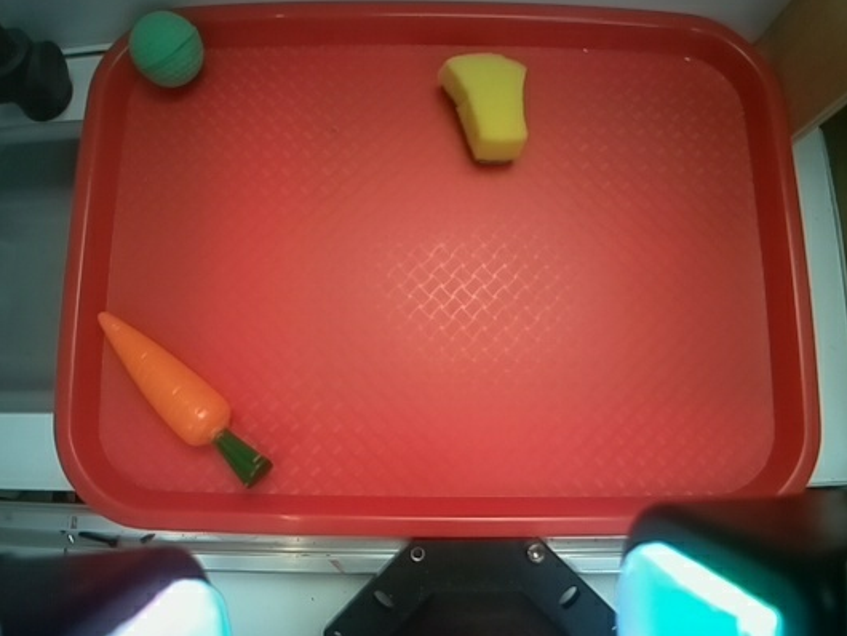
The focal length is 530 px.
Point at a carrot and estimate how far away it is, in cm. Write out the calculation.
Position in the image: (170, 392)
Opposite edges: (160, 417), (200, 377)
Size in pixels = sqrt((200 - 160)^2 + (417 - 377)^2) = 57 px
Actual size: about 2.8 cm
Distance = focal length * actual size / size in pixels = 530 * 2.8 / 57 = 26.0 cm
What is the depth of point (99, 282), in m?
0.28
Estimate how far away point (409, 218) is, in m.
0.29
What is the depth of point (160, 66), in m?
0.28
